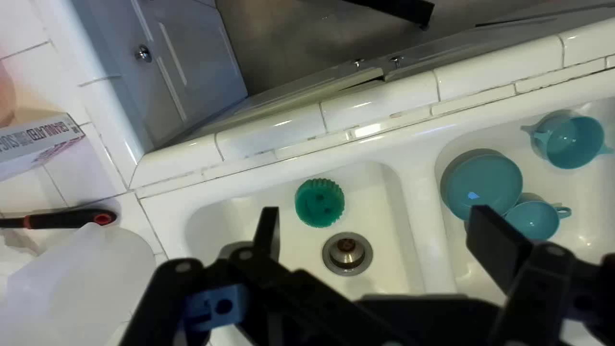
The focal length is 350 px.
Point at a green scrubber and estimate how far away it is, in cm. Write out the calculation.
Pixel: (319, 204)
Edge pixels: (294, 203), (344, 203)
Size in pixels = 344 - 294 = 50 px
True size ~ 10.0 cm
Depth = focal length * true size / size in pixels = 350 * 10.0 / 50 = 70.0 cm
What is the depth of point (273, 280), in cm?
9.6
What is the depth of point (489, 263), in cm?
14.1
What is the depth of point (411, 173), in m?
0.533
